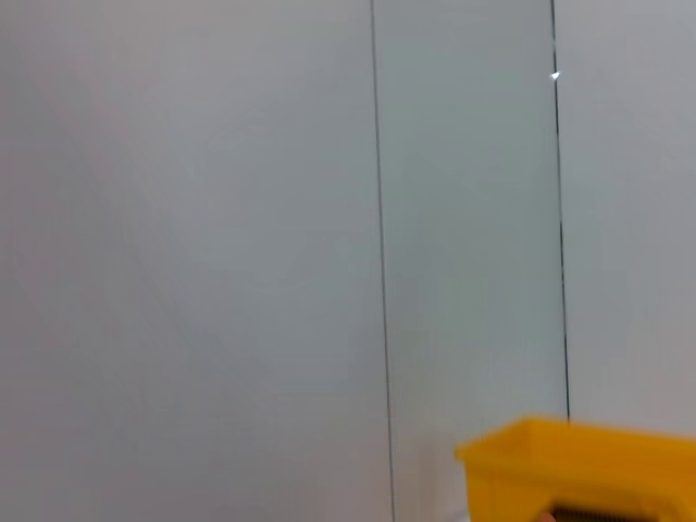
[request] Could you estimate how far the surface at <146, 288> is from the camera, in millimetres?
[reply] 463 millimetres
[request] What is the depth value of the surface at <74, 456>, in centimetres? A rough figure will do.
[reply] 42 centimetres
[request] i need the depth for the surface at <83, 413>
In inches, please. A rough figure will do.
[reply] 17 inches
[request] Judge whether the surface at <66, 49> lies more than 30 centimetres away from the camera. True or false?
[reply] true
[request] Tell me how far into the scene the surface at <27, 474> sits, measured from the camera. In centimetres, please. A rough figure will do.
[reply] 40 centimetres
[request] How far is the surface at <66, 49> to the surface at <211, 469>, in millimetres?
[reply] 310 millimetres
